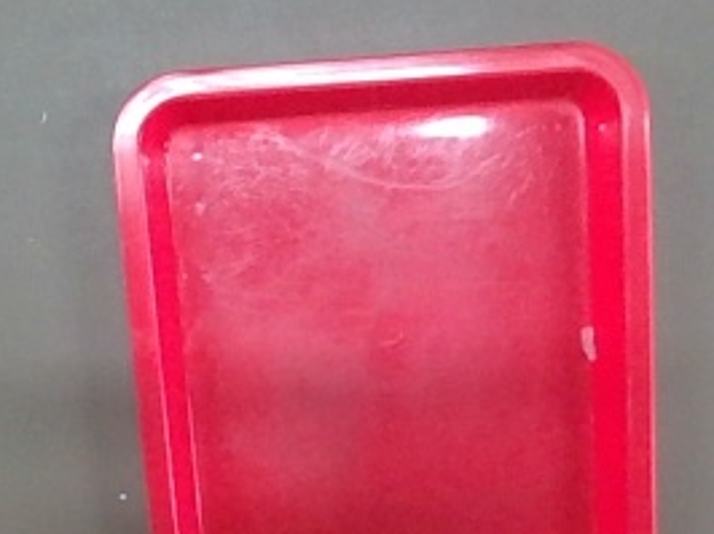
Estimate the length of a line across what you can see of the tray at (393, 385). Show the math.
Actual size ≈ 26.6 cm
Opposite edges: (137, 396), (653, 356)
Apparent size = √((653 − 137)² + (396 − 356)²) = 518 px
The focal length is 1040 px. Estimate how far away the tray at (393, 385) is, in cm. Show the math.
Distance = focal length × actual size / apparent size = 1040 × 26.6 / 518 = 53.4 cm
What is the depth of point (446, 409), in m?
0.562
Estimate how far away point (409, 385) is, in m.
0.559
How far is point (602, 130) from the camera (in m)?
0.525
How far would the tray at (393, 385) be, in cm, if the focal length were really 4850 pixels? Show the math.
Distance = focal length × actual size / apparent size = 4850 × 26.6 / 518 = 249.1 cm
